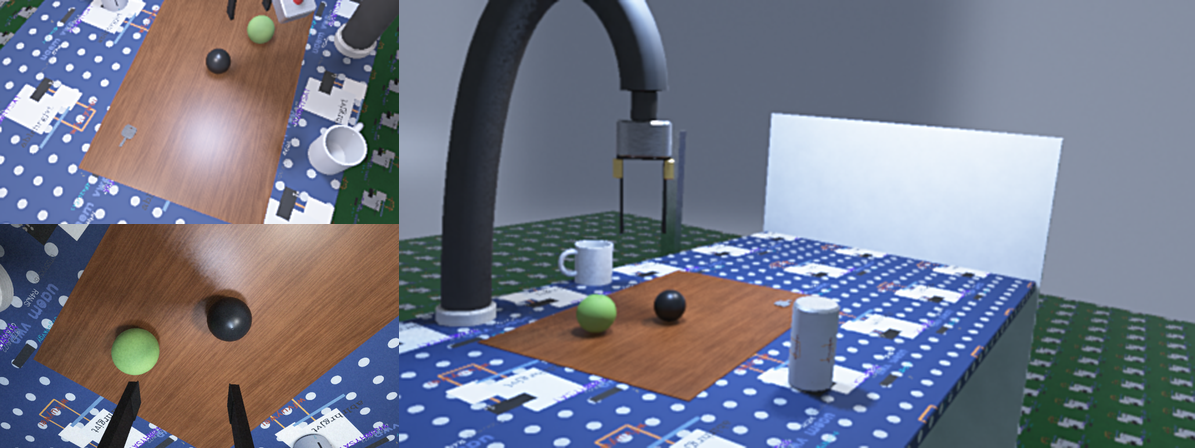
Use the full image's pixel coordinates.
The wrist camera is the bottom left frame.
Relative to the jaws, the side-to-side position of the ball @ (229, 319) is 0.044 m to the right.
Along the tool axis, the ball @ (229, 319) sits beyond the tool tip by 0.106 m.
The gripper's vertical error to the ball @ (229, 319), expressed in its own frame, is 0.014 m up.
